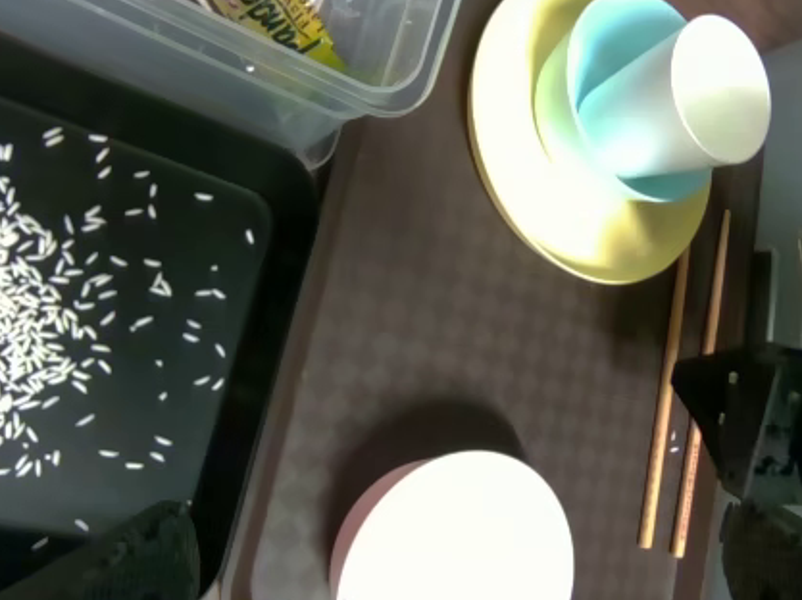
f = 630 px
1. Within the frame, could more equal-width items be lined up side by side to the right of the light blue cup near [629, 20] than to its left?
No
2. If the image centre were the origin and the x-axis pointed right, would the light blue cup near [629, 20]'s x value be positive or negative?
Positive
